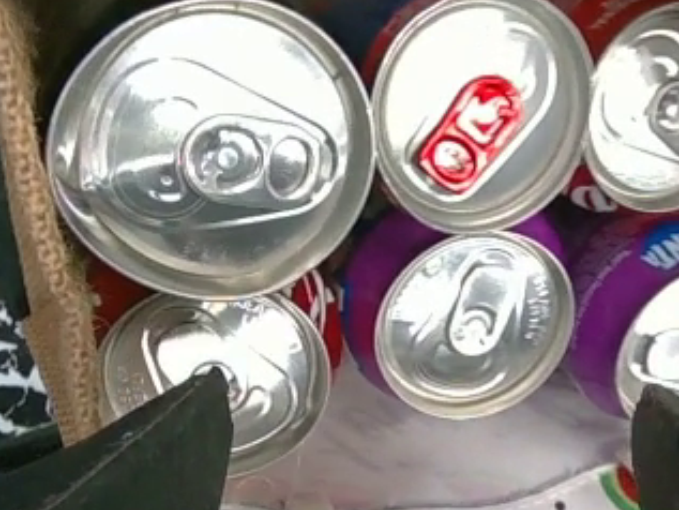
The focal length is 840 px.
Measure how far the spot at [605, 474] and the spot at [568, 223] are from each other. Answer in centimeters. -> Estimated: 7.8 centimeters.
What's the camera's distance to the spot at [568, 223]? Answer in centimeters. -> Around 23.8 centimeters.
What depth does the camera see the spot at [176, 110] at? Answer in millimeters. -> 142 millimeters from the camera.
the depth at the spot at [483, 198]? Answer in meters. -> I'd say 0.177 meters.
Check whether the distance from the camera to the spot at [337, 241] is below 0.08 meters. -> no
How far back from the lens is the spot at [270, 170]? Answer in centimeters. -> 14.9 centimeters.
